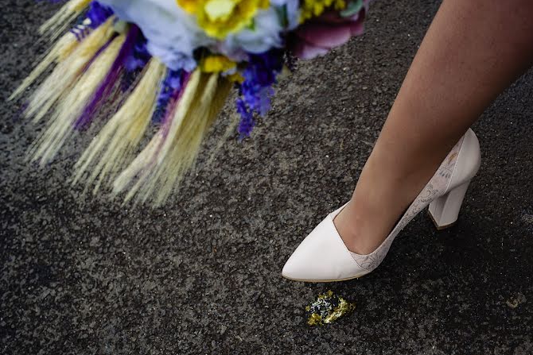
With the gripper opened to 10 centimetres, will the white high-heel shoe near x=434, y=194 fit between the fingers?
yes
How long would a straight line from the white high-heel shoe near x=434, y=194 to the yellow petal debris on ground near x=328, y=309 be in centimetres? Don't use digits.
nineteen centimetres
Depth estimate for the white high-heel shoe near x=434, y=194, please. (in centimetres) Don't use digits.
seventy centimetres
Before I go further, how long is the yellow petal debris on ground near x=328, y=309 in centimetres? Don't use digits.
six centimetres
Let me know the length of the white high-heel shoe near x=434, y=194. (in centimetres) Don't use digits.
twenty-five centimetres
